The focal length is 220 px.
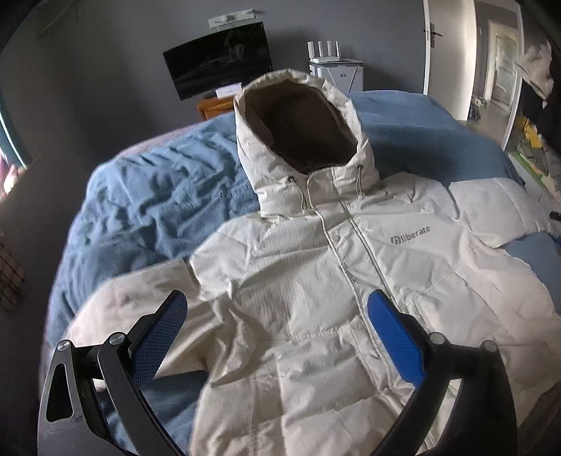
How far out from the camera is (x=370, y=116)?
598mm

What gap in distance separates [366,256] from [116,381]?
14.43 inches

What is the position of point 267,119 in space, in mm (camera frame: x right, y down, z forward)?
(-26, -225, 416)

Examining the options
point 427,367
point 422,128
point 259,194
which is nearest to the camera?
point 427,367

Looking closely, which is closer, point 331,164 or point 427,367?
point 427,367

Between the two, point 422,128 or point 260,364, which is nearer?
point 260,364

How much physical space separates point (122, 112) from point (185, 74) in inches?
25.74

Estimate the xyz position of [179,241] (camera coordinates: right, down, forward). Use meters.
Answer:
(-0.213, 0.028, 0.432)

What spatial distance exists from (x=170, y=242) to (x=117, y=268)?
13.2 cm

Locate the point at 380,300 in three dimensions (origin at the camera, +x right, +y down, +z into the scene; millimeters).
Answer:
(50, 36, 98)

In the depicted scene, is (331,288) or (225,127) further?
(225,127)

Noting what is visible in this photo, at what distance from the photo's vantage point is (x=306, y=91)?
1.229ft

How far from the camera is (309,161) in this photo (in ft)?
1.491

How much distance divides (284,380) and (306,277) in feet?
0.551

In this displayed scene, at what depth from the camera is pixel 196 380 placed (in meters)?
0.226

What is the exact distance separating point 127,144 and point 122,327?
185.7 cm

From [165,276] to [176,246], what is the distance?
4.17 inches

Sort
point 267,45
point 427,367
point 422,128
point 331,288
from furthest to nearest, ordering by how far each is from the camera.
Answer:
point 267,45 > point 422,128 > point 331,288 > point 427,367

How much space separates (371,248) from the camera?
35.8 centimetres

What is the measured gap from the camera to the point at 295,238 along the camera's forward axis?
1.256 feet

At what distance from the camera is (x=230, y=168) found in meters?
0.561

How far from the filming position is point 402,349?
0.221ft

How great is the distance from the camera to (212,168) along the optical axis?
1.852 feet
